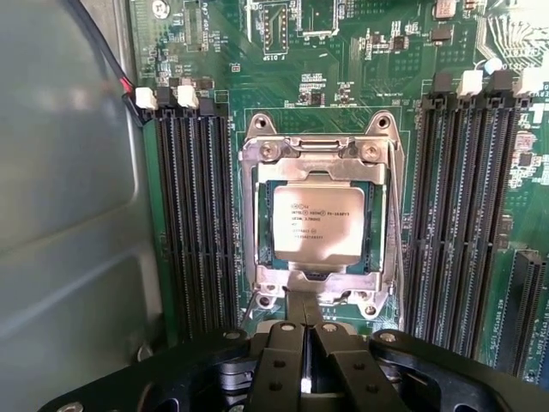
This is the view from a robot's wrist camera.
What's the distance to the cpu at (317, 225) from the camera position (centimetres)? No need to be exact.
16 centimetres
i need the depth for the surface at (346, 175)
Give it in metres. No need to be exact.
0.15 metres
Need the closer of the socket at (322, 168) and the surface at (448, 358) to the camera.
the surface at (448, 358)
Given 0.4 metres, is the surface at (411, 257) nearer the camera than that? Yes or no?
yes
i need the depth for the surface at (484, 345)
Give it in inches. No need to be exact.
7 inches
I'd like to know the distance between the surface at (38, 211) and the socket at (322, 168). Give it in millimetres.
113 millimetres
